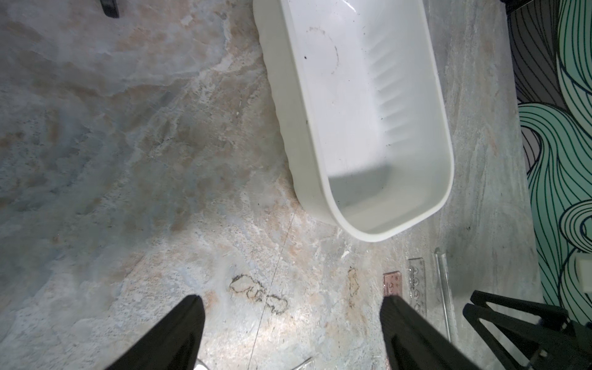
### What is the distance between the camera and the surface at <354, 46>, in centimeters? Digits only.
24.7

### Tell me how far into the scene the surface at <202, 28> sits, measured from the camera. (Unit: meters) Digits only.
0.172

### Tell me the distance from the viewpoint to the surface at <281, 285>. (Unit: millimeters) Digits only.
187

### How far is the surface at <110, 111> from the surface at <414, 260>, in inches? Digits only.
13.5

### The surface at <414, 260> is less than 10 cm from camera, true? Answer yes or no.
No

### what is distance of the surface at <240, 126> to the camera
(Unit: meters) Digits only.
0.181

